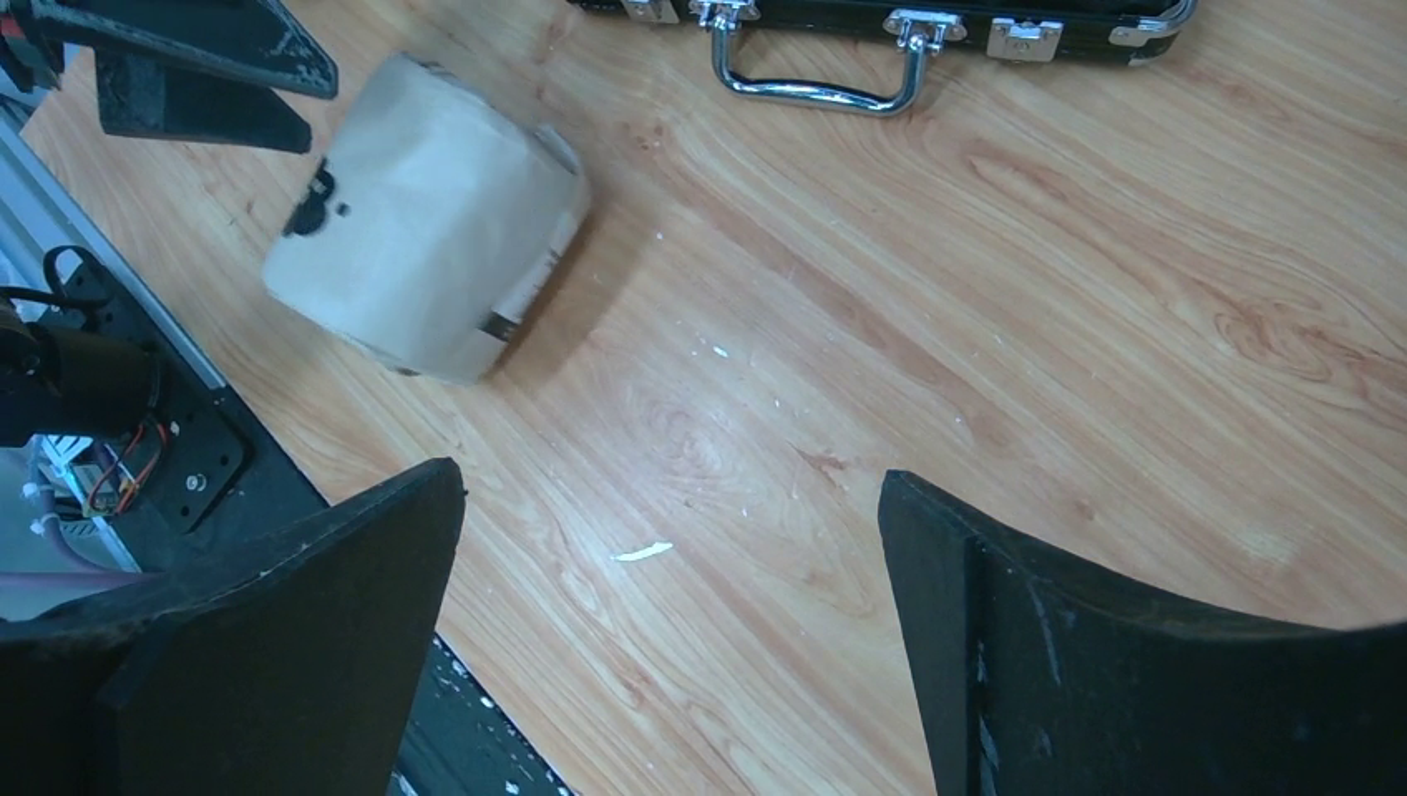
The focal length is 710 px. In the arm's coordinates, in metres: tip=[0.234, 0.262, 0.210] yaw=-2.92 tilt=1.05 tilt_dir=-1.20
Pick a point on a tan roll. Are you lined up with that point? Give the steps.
Tan roll: pixel (425, 214)
Where the gripper would land if lowered straight down: (793, 494)
Error right in the picture ≈ -0.135 m
Error up in the picture ≈ 0.112 m
Picture right, in the arm's axes = (cos(yaw), sin(yaw)) = (cos(-2.92), sin(-2.92)) = (-0.976, -0.220)
Picture up, in the arm's axes = (-sin(yaw), cos(yaw)) = (0.220, -0.976)
Move = error right × picture right + error up × picture up = -0.135 × (-0.976, -0.220) + 0.112 × (0.220, -0.976) = (0.156, -0.080) m
New position = tip + move = (0.234, 0.262) + (0.156, -0.080) = (0.390, 0.182) m
Distance to move = √(0.156² + (-0.080)²) = 0.175 m
Lined up (within 0.02 m)? 0.175 ≥ 0.02, so no
